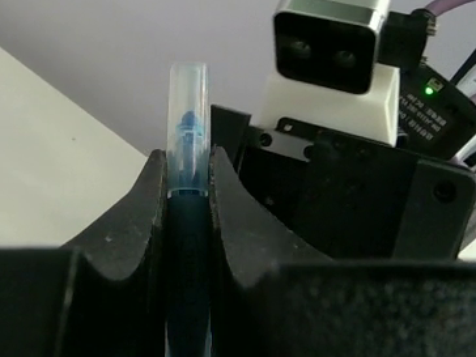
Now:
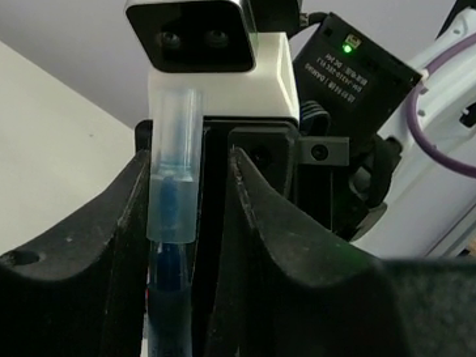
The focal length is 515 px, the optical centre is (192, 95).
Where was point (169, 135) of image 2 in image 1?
moved
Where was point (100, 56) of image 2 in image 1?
[85, 56]
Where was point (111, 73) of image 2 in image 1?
[96, 74]
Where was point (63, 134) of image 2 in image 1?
[45, 137]
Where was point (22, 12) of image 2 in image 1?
[6, 4]
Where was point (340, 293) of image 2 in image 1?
on the gripper
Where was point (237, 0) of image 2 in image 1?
moved
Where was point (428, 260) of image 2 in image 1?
on the gripper
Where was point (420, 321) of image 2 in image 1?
on the gripper
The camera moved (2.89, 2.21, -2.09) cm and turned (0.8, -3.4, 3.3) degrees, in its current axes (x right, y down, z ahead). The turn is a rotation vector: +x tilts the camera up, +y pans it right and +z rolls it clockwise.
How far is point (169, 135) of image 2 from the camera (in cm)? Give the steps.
Same point in image 1: it moved, so can't triangulate
Depth by eye: about 13.4 cm
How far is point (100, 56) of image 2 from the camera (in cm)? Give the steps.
Same point in image 1: (85, 56)
Lens distortion: small
Corrected for the turn = (85, 56) rotated by (-0.8, 3.4, -3.3) degrees = (115, 69)
Shift in x = 115 - 100 = 15 px
Pixels from centre = 115 - 192 = -77 px
Depth = (focal length * move right - pixels from centre * move ahead) / shift = (515 * 2.89 - (-77) * (-2.09)) / 15 = (1488.35 - 160.93) / 15 = 1327.42 / 15 = 88.5 cm
